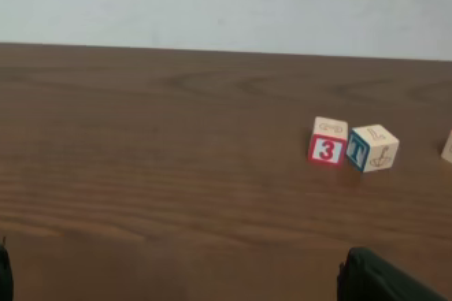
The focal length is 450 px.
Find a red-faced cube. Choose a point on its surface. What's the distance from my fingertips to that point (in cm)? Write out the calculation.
Where the fingertips would meet: pixel (172, 269), depth ≈ 9.5 cm
Red-faced cube: pixel (328, 145), depth ≈ 39.6 cm
Forward = object depth - fingertip depth = 39.6 - 9.5 = 30.1 cm
Right of the fingertips ≈ 13.5 cm
Down from the fingertips ≈ -0.4 cm
Total distance = √(forward² + right² + down²) = √(30.1² + 13.5² + (-0.4)²) = 33.0 cm
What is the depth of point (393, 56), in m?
0.604
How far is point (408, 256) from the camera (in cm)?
31.4
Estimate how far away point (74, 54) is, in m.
0.601
